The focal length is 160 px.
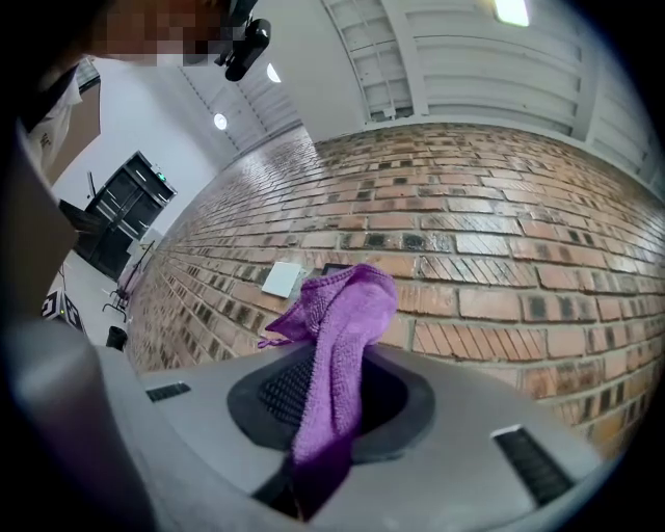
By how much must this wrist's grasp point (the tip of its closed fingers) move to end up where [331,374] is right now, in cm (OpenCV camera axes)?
(0.6, 1.1, -2.7)

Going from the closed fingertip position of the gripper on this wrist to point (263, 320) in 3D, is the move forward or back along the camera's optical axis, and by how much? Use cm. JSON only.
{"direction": "forward", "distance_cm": 22.9}

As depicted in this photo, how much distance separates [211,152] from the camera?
3757 millimetres

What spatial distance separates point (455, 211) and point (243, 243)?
69.3 centimetres

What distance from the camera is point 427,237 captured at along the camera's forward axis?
0.961ft

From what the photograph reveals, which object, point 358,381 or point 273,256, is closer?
point 358,381

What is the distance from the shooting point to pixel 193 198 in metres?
3.720

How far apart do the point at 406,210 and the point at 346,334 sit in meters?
0.358

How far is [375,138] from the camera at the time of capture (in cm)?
68.7

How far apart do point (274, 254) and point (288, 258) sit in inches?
2.53

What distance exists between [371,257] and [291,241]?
0.249m

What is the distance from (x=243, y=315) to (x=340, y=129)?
1.211 meters

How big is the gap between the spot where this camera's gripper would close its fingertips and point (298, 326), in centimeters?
2.7

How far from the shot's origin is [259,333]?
32.1cm

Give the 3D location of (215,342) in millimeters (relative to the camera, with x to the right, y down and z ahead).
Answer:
(-334, 225, 356)

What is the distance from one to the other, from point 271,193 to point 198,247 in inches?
23.96

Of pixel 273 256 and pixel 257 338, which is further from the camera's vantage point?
pixel 273 256

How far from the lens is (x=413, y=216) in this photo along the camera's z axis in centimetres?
33.5

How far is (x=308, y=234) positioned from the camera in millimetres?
440

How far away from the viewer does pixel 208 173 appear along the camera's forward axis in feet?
12.887

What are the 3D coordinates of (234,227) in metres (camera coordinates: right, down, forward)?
(-0.507, -0.185, 0.714)

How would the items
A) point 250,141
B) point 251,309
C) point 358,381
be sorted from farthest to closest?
point 250,141 > point 251,309 > point 358,381

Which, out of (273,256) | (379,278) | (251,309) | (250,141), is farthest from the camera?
(250,141)

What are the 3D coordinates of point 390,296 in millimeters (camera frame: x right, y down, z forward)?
(41, 24, 109)

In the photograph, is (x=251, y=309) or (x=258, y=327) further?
(x=251, y=309)

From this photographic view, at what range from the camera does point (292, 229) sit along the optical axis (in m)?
0.486

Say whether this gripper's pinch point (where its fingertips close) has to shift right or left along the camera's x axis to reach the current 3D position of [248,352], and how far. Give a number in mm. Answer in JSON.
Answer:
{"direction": "left", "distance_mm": 184}
